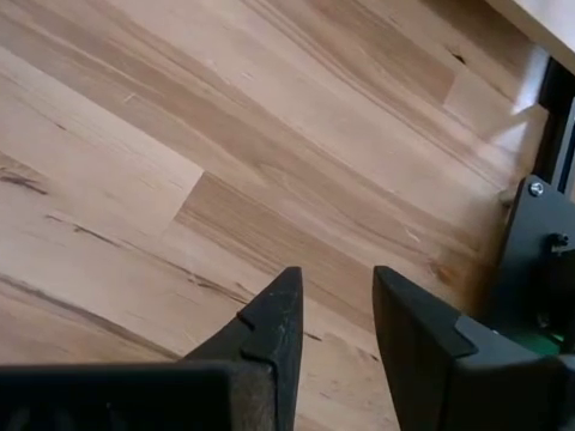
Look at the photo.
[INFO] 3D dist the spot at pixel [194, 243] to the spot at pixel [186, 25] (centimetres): 13
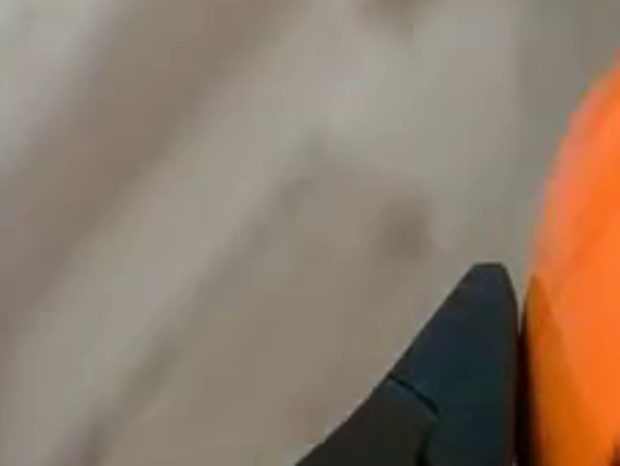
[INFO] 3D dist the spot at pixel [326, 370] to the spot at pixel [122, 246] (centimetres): 7
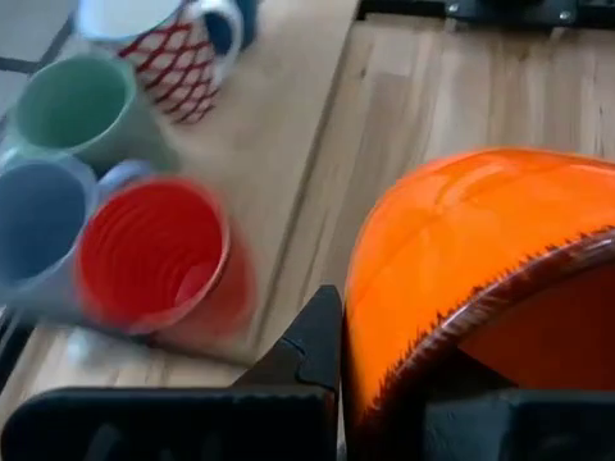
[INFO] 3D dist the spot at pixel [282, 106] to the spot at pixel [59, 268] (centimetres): 23
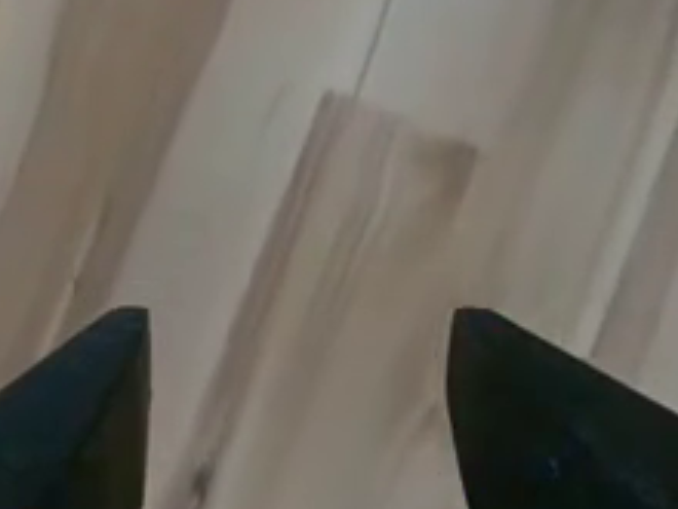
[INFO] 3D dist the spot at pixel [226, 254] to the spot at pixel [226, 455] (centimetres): 5
